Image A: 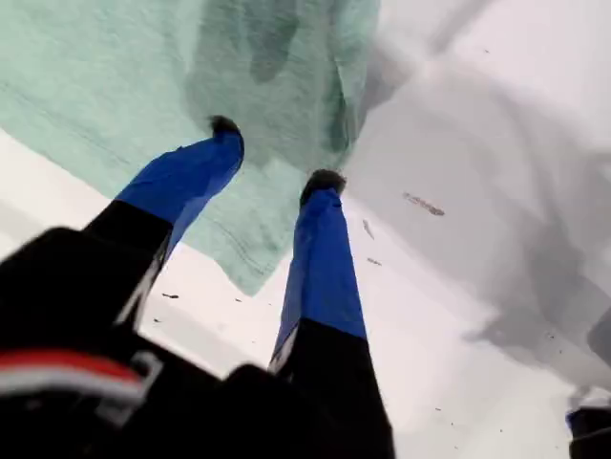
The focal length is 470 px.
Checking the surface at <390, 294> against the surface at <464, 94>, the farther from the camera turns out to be the surface at <390, 294>.
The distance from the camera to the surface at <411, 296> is 23.3cm.
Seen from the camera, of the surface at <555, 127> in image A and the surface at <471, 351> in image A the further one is the surface at <471, 351> in image A.
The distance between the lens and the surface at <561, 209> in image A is 17.9cm.
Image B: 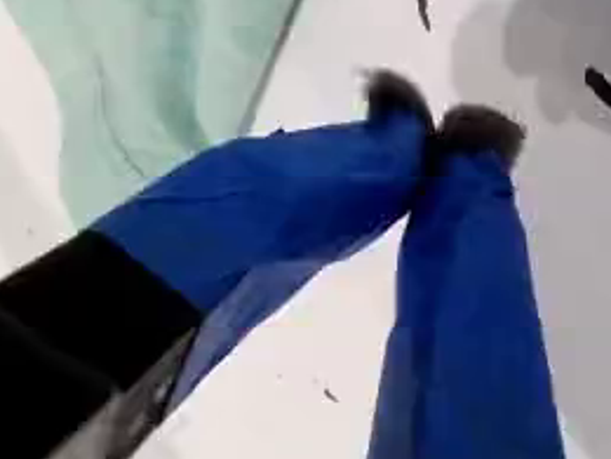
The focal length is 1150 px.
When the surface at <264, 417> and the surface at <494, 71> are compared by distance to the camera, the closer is the surface at <494, 71>.
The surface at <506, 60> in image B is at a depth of 17.6cm.
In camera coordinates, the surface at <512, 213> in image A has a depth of 18.7cm.
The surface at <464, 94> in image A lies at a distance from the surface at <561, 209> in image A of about 5.9cm.
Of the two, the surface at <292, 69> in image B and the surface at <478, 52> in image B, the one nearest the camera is the surface at <478, 52> in image B.
